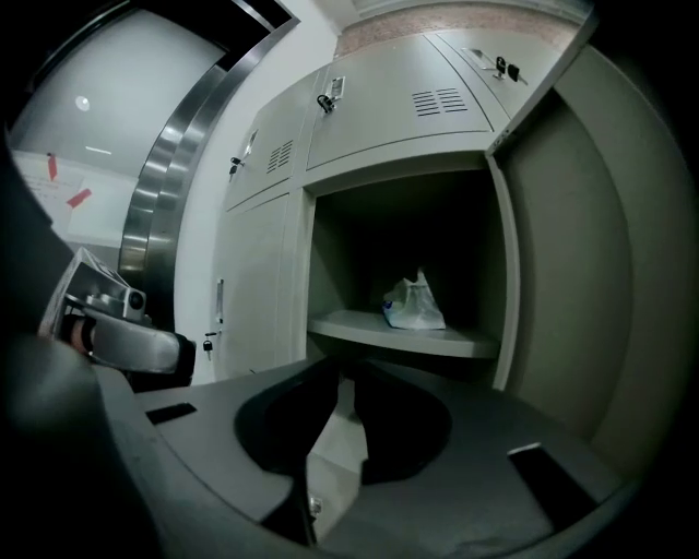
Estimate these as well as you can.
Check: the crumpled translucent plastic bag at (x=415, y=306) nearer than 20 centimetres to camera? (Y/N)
N.
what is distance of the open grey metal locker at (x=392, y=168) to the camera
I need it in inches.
7.1 inches.
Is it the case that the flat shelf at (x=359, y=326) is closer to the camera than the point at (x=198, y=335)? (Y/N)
Y.
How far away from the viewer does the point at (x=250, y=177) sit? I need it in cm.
32.6 centimetres.
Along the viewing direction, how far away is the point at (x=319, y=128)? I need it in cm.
23.4 centimetres.
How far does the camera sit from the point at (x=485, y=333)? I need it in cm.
18.6 centimetres.
